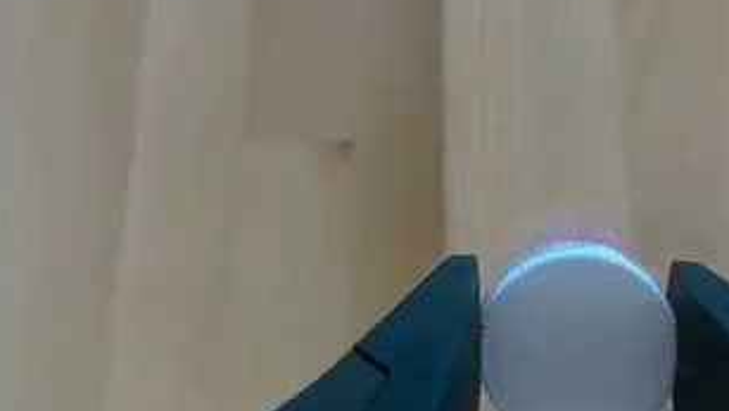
The white cap at (x=575, y=345) sits 9.9 cm from the camera.
Pixel (x=217, y=312) sits 33.6 cm from the camera.
When pixel (x=324, y=395) and pixel (x=449, y=27) are compared by distance to the camera, the closer is pixel (x=324, y=395).
From the lens, pixel (x=224, y=279) is about 34.0 cm away.
Looking through the camera, pixel (x=378, y=193) is about 34.6 cm away.
